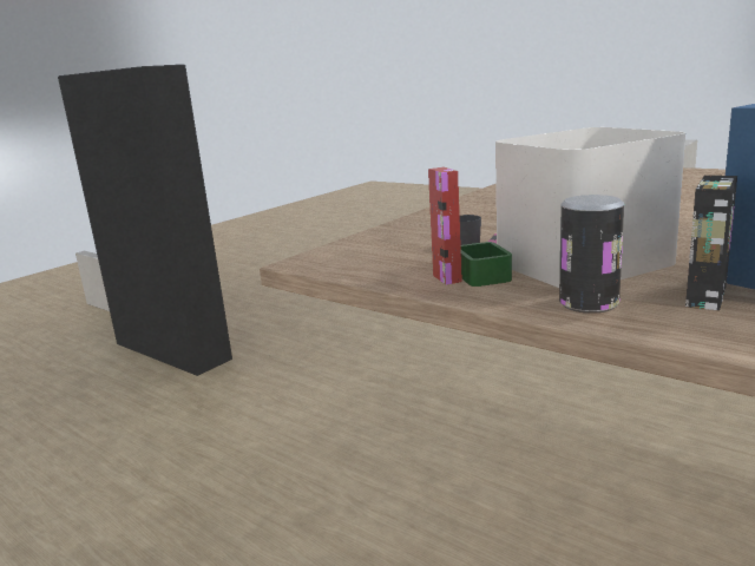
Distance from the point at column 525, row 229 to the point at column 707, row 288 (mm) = 230 mm
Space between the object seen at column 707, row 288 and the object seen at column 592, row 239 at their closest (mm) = 69 mm
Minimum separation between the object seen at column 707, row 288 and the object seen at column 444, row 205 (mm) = 269 mm
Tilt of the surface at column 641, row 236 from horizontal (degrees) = 90°
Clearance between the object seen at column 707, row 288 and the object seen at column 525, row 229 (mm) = 64 mm
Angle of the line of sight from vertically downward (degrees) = 72°
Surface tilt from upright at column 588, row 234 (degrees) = 0°
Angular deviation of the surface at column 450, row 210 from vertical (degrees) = 0°
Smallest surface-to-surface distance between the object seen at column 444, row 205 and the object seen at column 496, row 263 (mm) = 5 mm
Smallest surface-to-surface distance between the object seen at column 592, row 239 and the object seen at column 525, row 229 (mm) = 16 mm
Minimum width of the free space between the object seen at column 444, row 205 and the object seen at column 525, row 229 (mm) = 79 mm
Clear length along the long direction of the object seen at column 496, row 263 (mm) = 65 mm
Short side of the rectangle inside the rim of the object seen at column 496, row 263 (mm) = 48 mm
